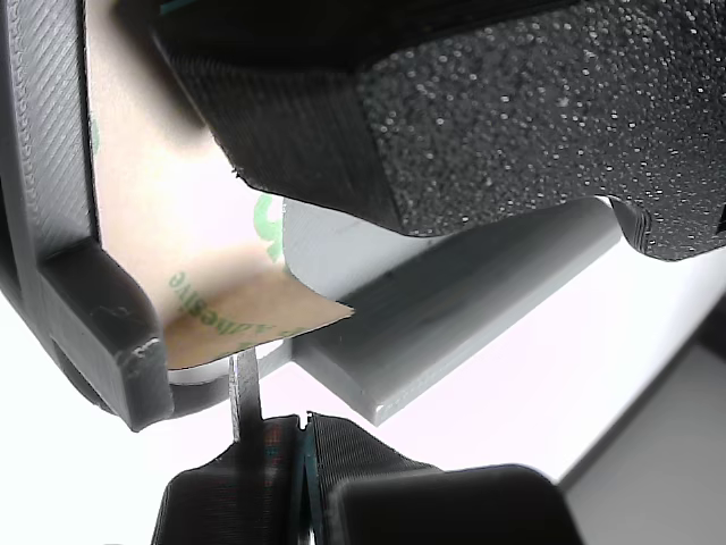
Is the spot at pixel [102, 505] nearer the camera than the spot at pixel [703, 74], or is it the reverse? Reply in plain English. The spot at pixel [703, 74], by the look of it.
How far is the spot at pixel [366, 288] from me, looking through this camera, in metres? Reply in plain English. 0.147 m, roughly.
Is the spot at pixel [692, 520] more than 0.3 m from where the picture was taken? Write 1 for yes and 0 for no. 1
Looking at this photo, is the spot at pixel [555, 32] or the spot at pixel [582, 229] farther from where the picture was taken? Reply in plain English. The spot at pixel [582, 229] lies farther out.
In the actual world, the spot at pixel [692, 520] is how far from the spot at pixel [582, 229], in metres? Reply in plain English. Roughly 0.697 m in a straight line.
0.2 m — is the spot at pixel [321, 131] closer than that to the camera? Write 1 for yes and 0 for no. 1
